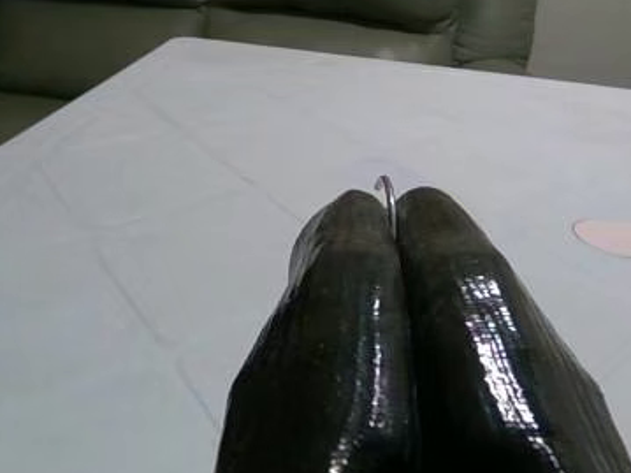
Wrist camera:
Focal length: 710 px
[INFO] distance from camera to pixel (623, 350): 30.3 cm.
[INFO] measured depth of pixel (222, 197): 40.4 cm.
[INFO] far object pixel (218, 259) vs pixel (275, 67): Pixel (275, 67).
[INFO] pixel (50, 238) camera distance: 34.1 cm.
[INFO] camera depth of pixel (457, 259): 7.2 cm.
